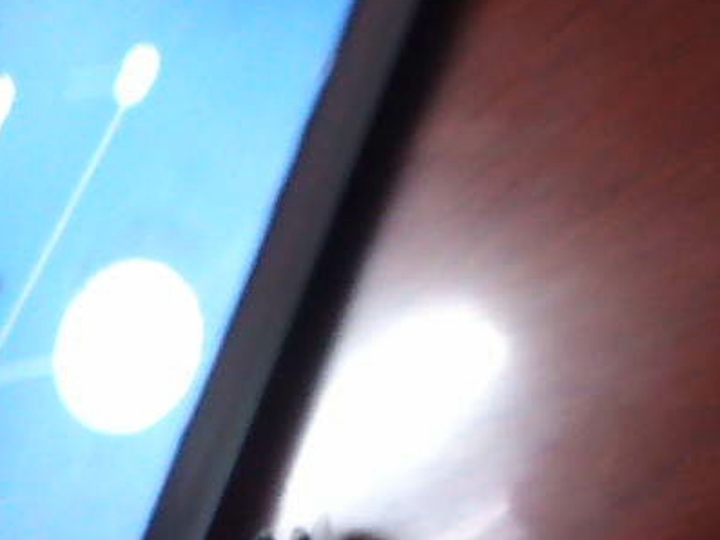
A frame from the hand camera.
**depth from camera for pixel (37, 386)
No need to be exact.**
111mm

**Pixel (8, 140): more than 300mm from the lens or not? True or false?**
false

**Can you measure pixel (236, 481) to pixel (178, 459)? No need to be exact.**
17mm

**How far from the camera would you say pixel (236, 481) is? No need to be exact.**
118mm

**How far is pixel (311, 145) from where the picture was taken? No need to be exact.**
108mm

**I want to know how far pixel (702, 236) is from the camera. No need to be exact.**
103mm

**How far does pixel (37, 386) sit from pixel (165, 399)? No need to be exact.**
20mm

